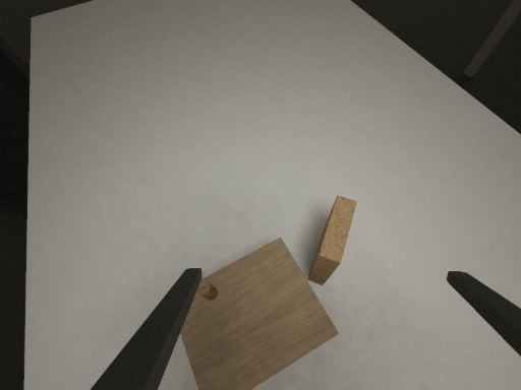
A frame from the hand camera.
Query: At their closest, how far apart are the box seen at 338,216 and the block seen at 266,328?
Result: 1 cm
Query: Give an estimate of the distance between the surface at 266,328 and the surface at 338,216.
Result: 13 cm
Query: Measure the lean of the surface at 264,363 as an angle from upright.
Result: 90 deg
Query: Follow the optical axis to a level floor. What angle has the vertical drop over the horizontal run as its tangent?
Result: 61 deg
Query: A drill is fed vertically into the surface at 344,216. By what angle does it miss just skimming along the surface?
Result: 90 deg
